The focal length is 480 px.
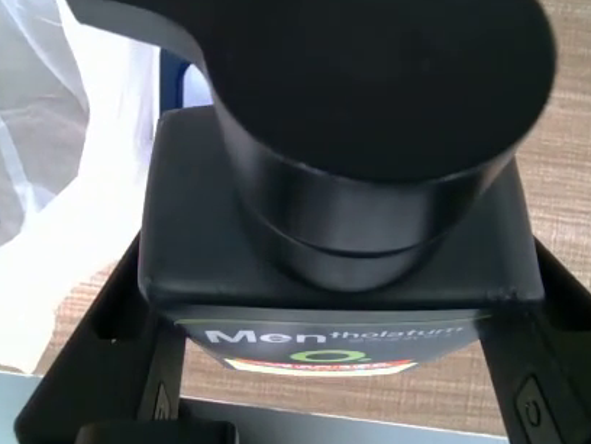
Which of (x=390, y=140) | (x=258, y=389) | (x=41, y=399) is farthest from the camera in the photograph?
(x=258, y=389)

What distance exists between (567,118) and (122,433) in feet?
1.029

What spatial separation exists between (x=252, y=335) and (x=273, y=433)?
0.228 m

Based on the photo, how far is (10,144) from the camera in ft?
0.939

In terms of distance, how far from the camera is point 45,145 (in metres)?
0.286

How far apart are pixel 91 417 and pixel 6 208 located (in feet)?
0.868

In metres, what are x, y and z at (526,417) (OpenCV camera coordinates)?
(0.041, 0.034, 0.085)

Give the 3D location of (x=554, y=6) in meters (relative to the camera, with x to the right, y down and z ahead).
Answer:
(0.161, -0.134, 0.296)

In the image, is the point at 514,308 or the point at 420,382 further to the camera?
the point at 420,382

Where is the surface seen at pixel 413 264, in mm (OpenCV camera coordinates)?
(17, 6, 68)

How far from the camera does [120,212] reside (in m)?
0.217

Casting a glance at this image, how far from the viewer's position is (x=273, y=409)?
0.287 meters

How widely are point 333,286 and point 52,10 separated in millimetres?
298

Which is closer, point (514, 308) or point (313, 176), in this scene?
point (313, 176)

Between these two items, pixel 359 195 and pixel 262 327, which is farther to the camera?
pixel 262 327

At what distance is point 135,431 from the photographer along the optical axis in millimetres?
63

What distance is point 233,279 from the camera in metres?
0.071

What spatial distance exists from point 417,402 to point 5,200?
0.921ft

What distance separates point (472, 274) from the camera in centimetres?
7.3

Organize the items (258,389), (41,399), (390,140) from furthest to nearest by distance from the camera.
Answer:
(258,389) → (41,399) → (390,140)

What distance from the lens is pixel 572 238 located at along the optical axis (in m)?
0.291

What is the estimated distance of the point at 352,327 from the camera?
82 mm
